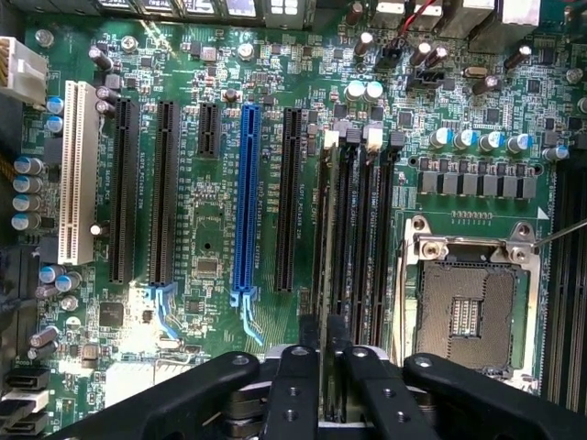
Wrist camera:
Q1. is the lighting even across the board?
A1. not quite, there are some bright glare spots on the board, like near the bottom left.

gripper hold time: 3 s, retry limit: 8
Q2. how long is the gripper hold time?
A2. the gripper hold time is 3 s.

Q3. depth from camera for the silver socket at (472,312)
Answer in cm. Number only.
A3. 18.6

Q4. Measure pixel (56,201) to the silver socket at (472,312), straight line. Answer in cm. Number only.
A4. 21.9

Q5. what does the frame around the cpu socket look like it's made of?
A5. it looks like shiny silver metal.

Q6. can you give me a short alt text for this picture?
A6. a black robot gripper reaching over a green computer motherboard with several slots and a cpu socket.

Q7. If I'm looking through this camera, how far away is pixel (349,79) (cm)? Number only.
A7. 18.2

